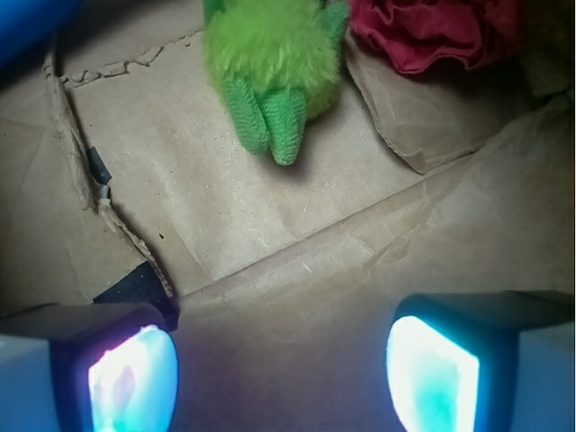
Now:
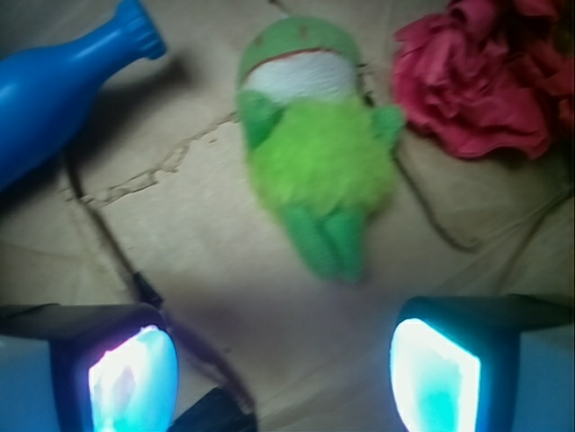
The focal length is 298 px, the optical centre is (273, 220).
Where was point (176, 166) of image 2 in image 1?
[150, 62]
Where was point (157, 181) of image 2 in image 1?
[129, 71]
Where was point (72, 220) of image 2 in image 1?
[47, 96]
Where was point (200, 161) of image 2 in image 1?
[170, 59]
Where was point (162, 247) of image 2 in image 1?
[120, 128]
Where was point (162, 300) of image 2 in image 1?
[109, 177]
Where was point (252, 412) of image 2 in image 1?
[175, 300]
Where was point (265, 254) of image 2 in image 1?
[214, 146]
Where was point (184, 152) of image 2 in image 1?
[160, 51]
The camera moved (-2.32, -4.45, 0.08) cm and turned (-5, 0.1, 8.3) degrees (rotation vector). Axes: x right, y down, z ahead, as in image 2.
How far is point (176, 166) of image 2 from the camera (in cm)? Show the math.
Same point in image 1: (150, 62)
Lens distortion: too large to triangulate
Depth by eye ~ 10.5 cm
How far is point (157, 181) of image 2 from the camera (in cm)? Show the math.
Same point in image 1: (129, 71)
Lens distortion: too large to triangulate
Depth by eye ~ 10.5 cm
